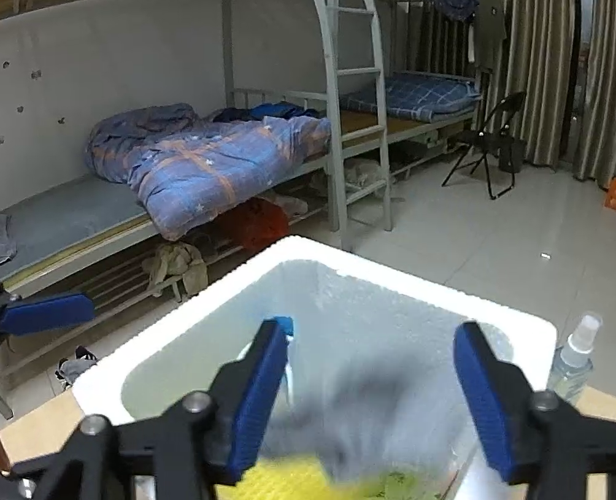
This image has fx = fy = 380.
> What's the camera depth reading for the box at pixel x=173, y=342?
About 17.6cm from the camera.
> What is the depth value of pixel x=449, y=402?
Roughly 20.3cm.
